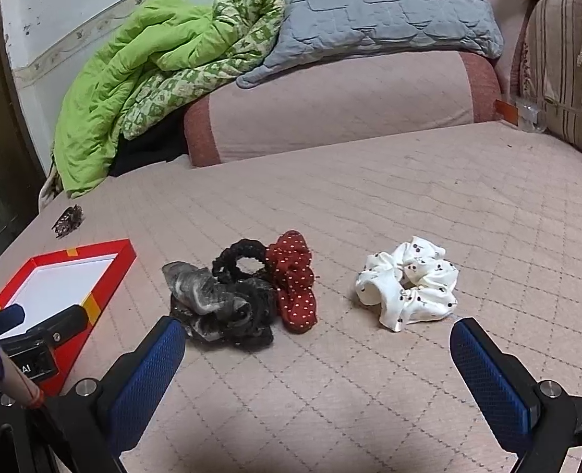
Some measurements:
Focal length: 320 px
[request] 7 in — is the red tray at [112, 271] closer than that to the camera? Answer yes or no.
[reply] no
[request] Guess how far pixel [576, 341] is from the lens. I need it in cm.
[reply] 16.8 cm
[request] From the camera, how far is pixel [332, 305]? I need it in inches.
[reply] 11.4 in
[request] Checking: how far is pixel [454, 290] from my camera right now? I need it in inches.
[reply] 10.3 in
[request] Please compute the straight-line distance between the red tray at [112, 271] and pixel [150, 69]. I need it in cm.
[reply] 67.2 cm
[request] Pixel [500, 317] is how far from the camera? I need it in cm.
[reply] 21.9 cm
